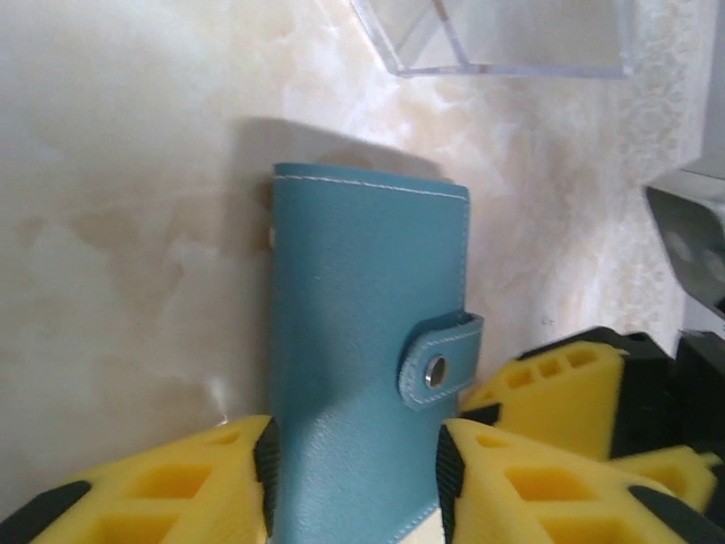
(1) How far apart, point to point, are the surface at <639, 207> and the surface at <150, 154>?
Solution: 363 mm
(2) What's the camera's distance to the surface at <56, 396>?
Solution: 75 mm
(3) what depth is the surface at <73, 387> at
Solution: 77 mm
